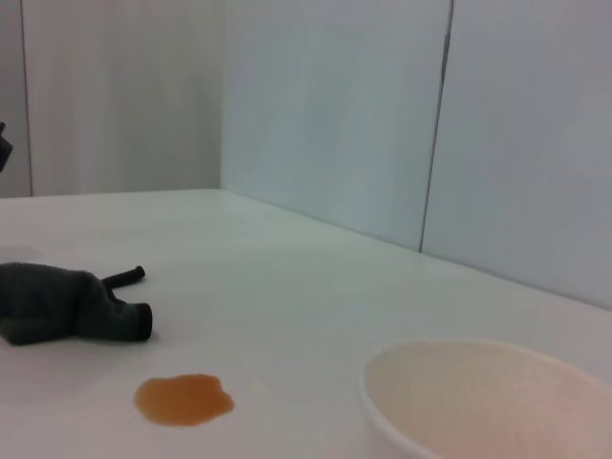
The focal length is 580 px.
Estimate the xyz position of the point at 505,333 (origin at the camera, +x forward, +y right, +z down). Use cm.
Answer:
(41.6, 13.8, 7.3)

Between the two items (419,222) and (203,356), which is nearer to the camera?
(203,356)

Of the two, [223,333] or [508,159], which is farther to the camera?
[508,159]

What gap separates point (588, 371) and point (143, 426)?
0.880 ft

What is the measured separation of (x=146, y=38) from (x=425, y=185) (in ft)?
3.01

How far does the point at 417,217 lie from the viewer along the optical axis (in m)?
0.61

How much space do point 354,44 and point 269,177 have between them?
0.23 m

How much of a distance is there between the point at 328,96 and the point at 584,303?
14.21 inches

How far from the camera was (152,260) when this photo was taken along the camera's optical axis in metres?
0.51

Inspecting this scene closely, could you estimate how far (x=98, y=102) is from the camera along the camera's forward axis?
1.46m

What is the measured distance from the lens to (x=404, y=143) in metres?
0.61

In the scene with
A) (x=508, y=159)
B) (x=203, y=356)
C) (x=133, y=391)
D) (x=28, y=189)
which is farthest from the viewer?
(x=28, y=189)

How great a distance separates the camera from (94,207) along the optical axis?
70.4cm

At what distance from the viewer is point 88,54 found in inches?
56.95

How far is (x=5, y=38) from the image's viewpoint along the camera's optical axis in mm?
1570

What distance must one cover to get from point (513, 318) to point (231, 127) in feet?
1.75

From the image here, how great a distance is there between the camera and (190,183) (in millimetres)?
1275

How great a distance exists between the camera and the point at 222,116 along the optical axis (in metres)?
0.86

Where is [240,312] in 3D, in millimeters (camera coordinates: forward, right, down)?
(411, -51, 57)

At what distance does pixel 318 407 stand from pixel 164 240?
0.34m

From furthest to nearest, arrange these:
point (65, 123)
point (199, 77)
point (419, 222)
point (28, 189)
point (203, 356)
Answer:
point (28, 189) → point (65, 123) → point (199, 77) → point (419, 222) → point (203, 356)

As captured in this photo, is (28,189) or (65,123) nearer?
(65,123)

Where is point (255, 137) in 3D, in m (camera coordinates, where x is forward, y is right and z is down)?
(0.805, -0.079, -0.131)
